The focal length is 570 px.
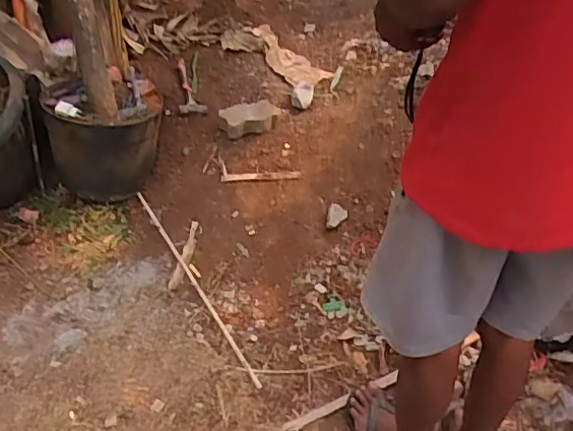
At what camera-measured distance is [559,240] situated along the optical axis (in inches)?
30.48

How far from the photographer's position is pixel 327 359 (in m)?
1.533

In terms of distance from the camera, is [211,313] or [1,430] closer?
[1,430]

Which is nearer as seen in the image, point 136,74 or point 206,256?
point 206,256

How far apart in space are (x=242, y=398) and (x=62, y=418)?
1.397 feet

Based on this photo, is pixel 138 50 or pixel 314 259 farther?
pixel 138 50

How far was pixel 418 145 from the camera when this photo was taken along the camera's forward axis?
736 millimetres

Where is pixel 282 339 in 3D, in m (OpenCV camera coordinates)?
(-0.010, 0.338, 1.572)

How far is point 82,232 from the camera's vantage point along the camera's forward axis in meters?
1.803

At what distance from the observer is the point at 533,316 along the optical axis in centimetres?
97.9

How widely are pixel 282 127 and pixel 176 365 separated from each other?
92.0 cm

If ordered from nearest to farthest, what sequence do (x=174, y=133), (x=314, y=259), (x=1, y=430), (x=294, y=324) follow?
(x=1, y=430) < (x=294, y=324) < (x=314, y=259) < (x=174, y=133)

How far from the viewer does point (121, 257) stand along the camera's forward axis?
5.728 feet

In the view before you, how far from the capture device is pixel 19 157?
1748mm

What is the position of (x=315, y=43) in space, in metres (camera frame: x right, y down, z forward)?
(0.121, -0.718, 2.396)

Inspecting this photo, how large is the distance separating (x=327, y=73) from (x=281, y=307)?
104.0 centimetres

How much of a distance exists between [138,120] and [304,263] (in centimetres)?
66.5

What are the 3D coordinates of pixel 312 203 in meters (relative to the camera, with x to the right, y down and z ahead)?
(0.086, -0.039, 1.911)

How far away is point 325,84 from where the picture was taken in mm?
2237

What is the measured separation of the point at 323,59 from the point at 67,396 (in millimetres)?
1532

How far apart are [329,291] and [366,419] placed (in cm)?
41.3

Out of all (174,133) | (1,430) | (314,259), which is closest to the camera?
(1,430)

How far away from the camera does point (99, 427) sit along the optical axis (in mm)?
1352
